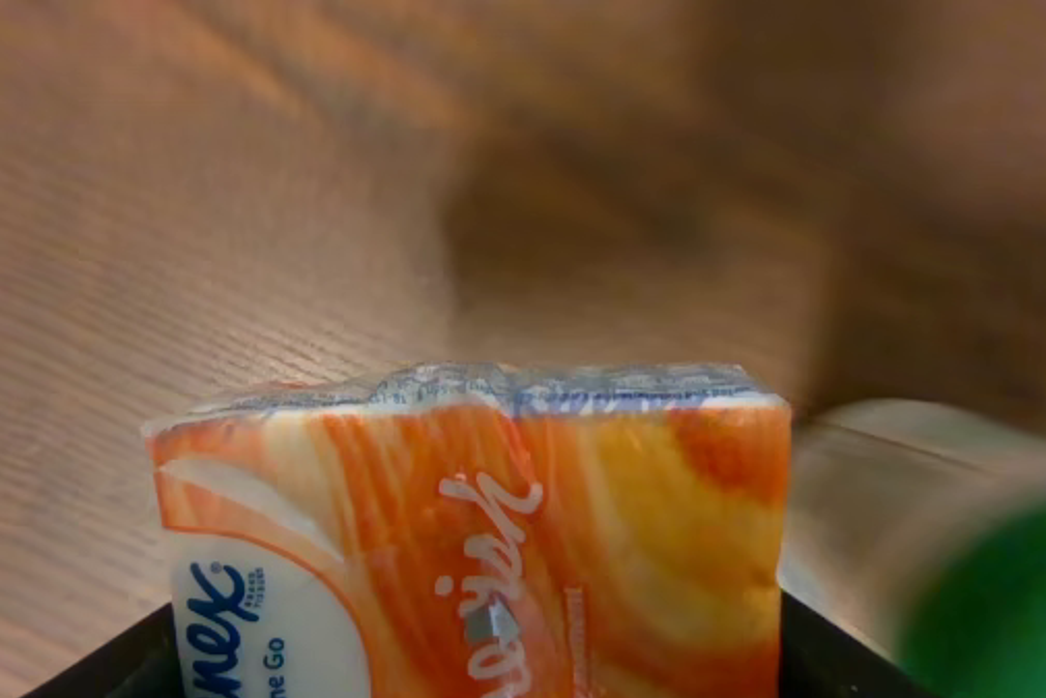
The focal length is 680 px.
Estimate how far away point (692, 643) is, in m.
0.066
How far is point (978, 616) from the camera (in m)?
0.102
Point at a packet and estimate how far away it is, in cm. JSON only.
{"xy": [473, 537], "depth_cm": 6.4}
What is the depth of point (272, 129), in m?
0.158
